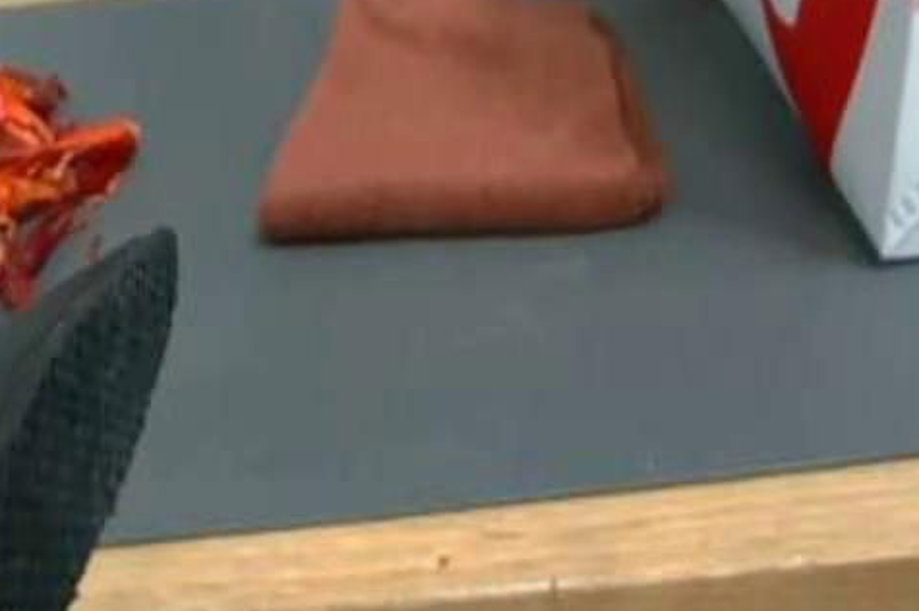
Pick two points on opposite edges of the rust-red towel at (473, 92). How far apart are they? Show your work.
True size ≈ 13.9 cm
Edge pixels: (303, 99), (634, 87)
Apparent size = sqrt((634 - 303)^2 + (99 - 87)^2) = 331 px
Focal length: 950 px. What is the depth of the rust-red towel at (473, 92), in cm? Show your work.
Distance = focal length * true size / apparent size = 950 * 13.9 / 331 = 39.9 cm
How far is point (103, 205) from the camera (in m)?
0.383
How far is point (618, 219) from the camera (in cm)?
34.2
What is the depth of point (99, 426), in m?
0.104
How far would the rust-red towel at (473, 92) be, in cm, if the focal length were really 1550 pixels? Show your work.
Distance = focal length * true size / apparent size = 1550 * 13.9 / 331 = 65.1 cm
